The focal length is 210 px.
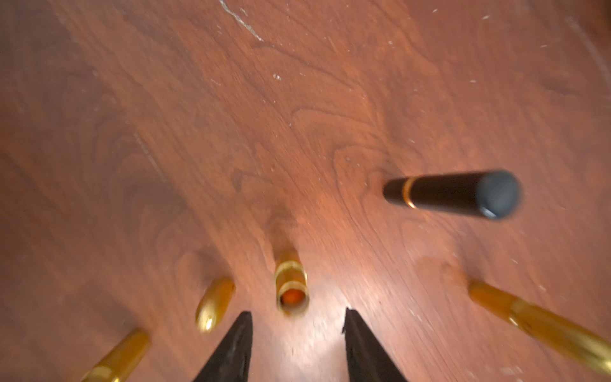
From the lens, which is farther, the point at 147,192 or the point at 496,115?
the point at 496,115

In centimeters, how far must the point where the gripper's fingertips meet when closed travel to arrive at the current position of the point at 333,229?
8.0

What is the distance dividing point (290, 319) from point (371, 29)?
0.710 ft

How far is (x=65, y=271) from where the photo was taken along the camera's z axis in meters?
0.149

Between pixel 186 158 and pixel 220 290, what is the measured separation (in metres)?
0.089

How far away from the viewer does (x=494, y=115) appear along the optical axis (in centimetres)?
17.6

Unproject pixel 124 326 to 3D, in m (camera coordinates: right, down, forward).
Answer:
(-0.127, 0.088, 0.154)

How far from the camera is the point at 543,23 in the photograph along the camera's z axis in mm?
177

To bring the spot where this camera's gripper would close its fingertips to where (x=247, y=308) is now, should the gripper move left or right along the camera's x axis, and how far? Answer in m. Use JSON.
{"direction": "left", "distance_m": 0.040}

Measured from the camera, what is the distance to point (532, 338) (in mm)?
190

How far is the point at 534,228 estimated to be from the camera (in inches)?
7.28

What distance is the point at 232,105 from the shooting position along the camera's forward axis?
15.5 centimetres

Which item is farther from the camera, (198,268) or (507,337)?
(507,337)

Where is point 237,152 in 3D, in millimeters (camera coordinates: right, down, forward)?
(-47, -30, 157)

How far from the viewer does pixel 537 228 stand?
0.185m

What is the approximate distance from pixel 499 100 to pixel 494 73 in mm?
20

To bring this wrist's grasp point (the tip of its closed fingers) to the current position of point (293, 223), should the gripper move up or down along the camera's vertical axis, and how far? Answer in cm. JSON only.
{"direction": "up", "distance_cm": 3.1}

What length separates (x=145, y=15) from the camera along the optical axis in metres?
0.147

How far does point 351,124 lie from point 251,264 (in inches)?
4.90

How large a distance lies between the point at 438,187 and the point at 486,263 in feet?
0.399

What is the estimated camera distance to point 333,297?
168 mm

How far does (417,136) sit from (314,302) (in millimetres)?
147

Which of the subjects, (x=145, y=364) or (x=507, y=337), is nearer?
(x=145, y=364)

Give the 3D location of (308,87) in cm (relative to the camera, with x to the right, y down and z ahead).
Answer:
(0.5, -7.6, 15.9)

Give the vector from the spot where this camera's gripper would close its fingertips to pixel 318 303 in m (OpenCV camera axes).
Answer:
(0.013, 0.028, 0.072)
